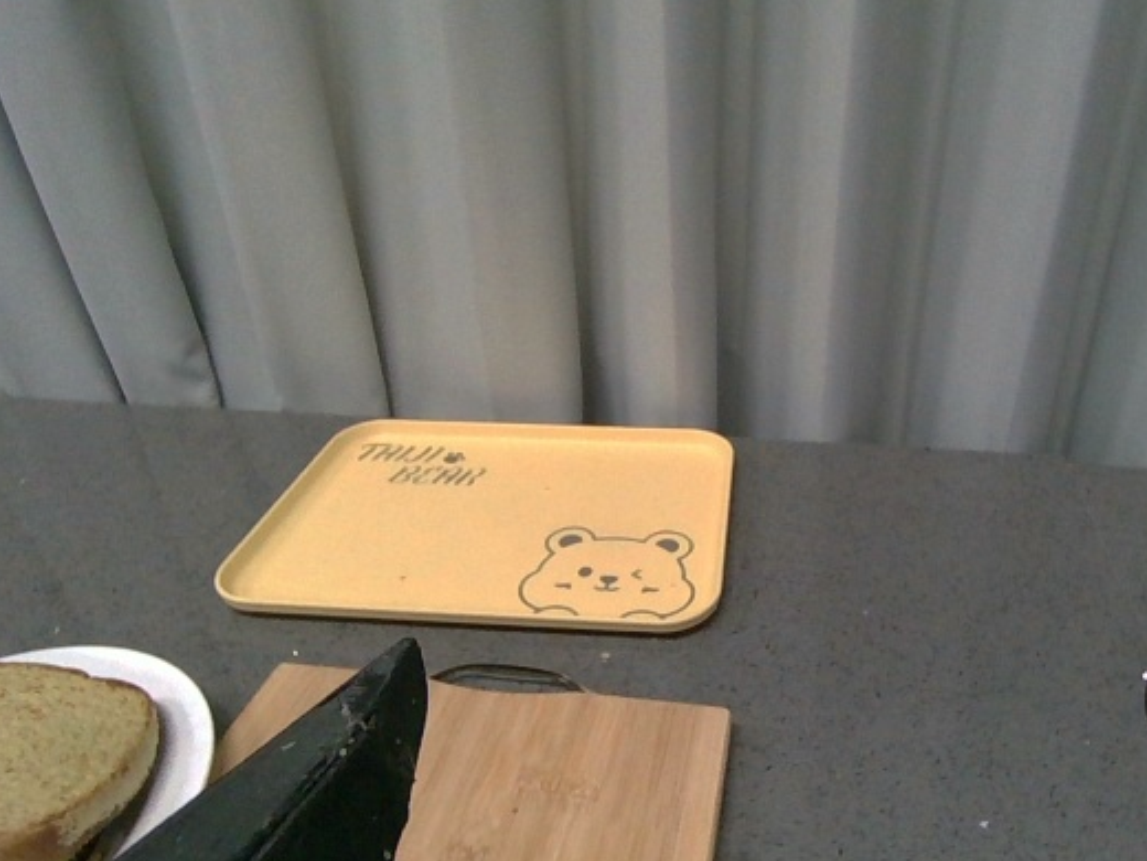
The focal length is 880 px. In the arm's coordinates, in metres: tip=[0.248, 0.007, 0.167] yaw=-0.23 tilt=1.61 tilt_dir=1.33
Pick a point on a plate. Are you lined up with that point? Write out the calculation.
Plate: pixel (188, 725)
Going straight down, the gripper lands: below the picture
Offset right in the picture ≈ -0.254 m
Offset up in the picture ≈ 0.228 m
Picture right, in the arm's axes = (cos(yaw), sin(yaw)) = (cos(-0.23), sin(-0.23)) = (0.974, -0.228)
Picture up, in the arm's axes = (-sin(yaw), cos(yaw)) = (0.228, 0.974)
Move = offset right × picture right + offset up × picture up = -0.254 × (0.974, -0.228) + 0.228 × (0.228, 0.974) = (-0.195, 0.280) m
Target = tip + move = (0.248, 0.007) + (-0.195, 0.280) = (0.053, 0.287) m
Distance to move = √((-0.195)² + 0.280²) = 0.341 m
Lined up (within 0.02 m)? 0.341 ≥ 0.02, so no
